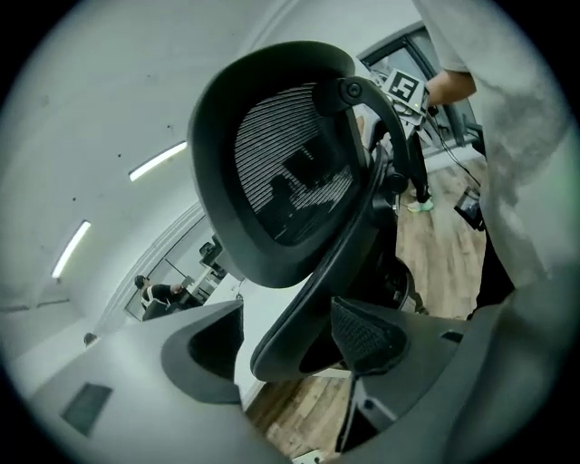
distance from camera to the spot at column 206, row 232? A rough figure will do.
The camera is 349 centimeters from the spot at column 206, row 232.
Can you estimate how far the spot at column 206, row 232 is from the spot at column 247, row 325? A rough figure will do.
Estimated: 367 centimeters.
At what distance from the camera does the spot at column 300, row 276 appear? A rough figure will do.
That's 13 centimeters.
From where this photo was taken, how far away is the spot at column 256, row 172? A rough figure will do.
Estimated at 11 centimeters.
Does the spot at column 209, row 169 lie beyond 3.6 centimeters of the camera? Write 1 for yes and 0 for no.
1
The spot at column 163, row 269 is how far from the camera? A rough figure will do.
The spot at column 163, row 269 sits about 259 centimeters away.
